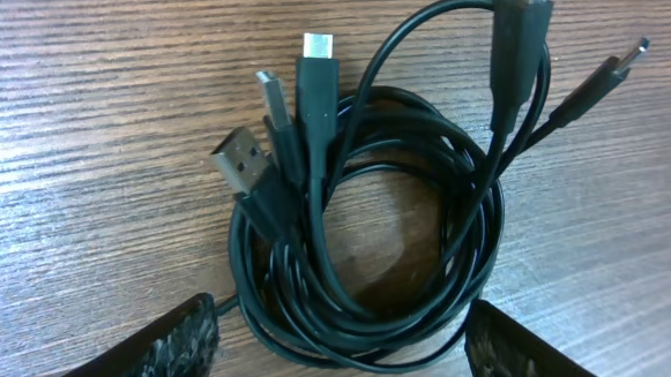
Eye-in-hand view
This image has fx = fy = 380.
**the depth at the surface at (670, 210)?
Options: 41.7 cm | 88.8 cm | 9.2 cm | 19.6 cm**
19.6 cm

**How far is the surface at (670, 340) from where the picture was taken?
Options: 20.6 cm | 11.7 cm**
20.6 cm

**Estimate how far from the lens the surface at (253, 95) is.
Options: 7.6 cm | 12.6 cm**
12.6 cm

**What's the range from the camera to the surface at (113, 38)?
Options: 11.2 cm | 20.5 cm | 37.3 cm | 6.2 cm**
11.2 cm

